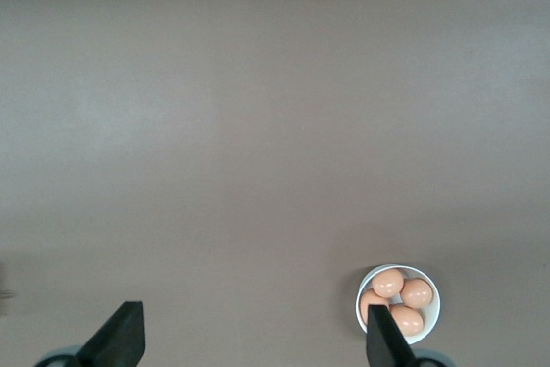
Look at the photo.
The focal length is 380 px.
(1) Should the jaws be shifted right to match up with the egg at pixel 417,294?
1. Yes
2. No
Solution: 1.
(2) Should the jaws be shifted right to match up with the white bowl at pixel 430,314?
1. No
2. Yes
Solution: 2.
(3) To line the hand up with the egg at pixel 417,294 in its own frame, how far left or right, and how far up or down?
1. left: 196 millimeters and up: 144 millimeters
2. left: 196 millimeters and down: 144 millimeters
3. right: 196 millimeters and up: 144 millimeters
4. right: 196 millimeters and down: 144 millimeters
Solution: 4.
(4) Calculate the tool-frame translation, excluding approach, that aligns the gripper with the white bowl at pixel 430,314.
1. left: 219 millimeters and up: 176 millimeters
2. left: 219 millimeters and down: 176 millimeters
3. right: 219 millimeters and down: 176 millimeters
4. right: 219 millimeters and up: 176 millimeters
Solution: 3.
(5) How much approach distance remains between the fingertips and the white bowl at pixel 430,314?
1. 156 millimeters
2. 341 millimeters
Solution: 2.
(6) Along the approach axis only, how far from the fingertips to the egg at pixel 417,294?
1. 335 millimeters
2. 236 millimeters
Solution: 1.
